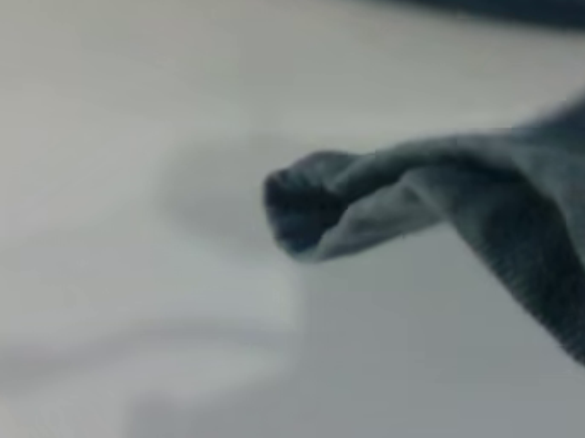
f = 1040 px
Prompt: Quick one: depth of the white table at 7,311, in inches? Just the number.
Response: 8.7

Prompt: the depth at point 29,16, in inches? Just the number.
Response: 9.0

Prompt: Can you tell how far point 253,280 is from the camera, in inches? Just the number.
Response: 8.8

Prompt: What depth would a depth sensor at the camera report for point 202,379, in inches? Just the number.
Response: 8.7

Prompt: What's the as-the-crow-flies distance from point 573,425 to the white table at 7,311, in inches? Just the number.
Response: 4.8

